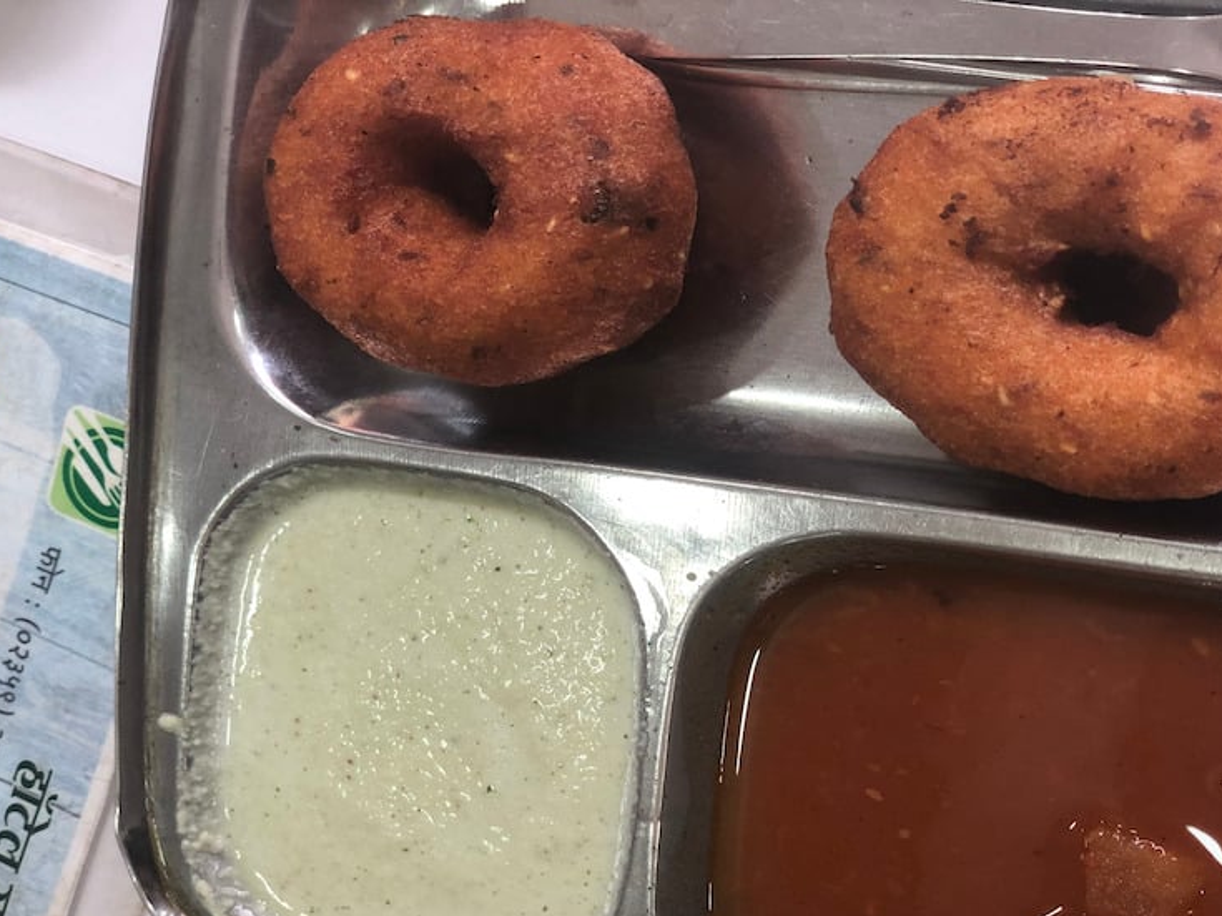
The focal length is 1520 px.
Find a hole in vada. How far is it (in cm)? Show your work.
Pixel: (1111, 290)
Opposite edges: (1041, 273), (1177, 305)
Apparent size = √((1177 - 1041)² + (305 - 273)²) = 140 px
Actual size ≈ 2.1 cm
Distance = focal length × actual size / apparent size = 1520 × 2.1 / 140 = 22.8 cm
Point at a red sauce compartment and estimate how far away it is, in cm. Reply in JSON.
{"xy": [1098, 830], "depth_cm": 21.7}
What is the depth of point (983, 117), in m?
0.217
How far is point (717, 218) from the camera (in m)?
0.245
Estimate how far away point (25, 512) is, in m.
0.275
